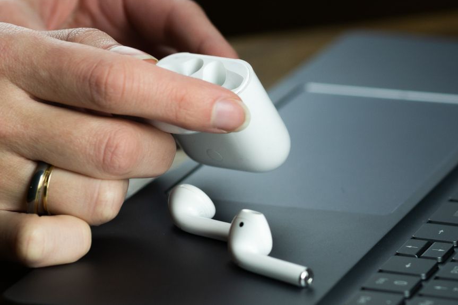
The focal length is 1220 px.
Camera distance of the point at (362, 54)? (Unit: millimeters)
719

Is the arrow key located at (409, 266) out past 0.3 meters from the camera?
Yep.

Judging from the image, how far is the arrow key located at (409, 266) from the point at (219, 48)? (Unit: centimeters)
18.8

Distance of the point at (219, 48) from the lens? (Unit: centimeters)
60.2

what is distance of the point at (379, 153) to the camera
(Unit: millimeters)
566

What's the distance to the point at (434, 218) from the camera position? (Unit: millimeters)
500

